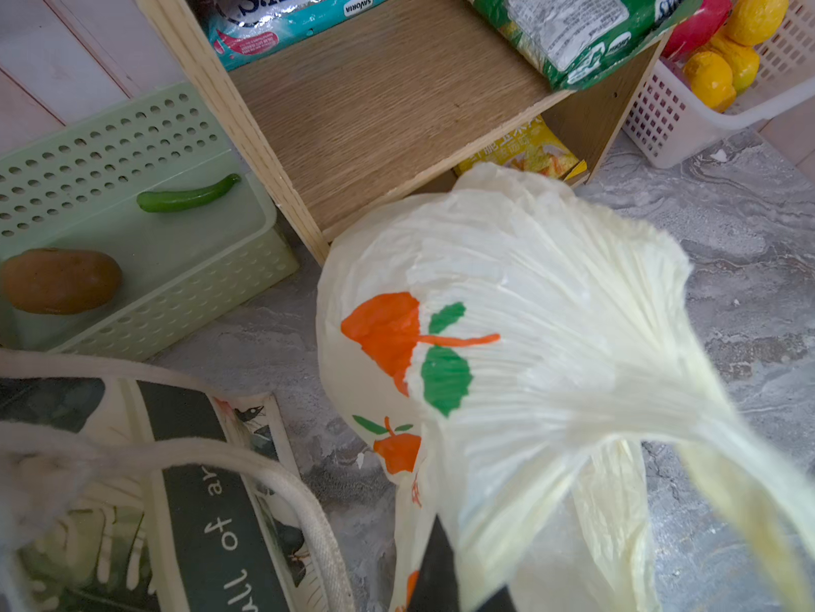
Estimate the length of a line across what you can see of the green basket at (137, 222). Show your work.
Actual size ~ 22.2 cm
Edges: (64, 130), (160, 351)
Size in pixels = sqrt((160 - 64)**2 + (351 - 130)**2) = 241 px
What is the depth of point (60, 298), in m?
0.321
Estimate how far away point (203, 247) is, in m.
0.382
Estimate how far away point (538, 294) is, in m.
0.095
